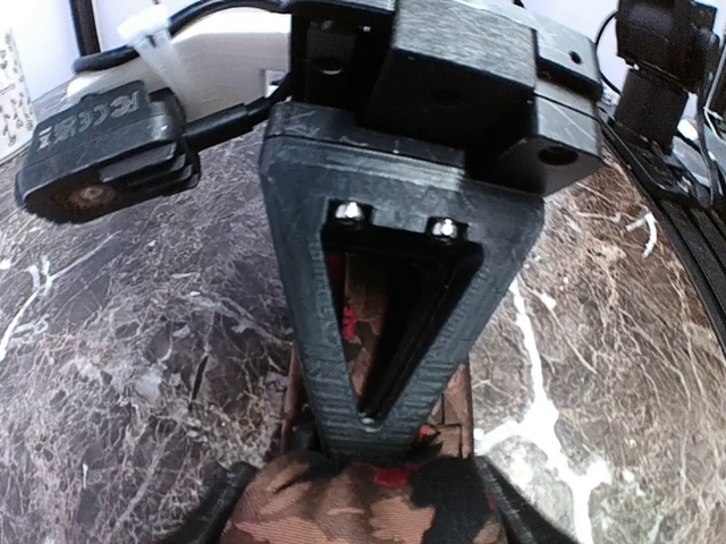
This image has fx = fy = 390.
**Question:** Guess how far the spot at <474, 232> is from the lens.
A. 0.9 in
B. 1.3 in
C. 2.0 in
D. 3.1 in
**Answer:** D

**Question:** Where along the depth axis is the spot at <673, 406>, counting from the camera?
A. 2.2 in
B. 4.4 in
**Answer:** B

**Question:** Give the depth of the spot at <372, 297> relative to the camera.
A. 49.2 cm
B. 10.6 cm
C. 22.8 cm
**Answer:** B

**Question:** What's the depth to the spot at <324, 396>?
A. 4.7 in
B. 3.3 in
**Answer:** B

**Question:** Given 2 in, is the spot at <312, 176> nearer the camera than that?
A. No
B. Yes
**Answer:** A

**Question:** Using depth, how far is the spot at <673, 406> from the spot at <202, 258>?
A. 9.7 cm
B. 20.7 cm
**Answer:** B

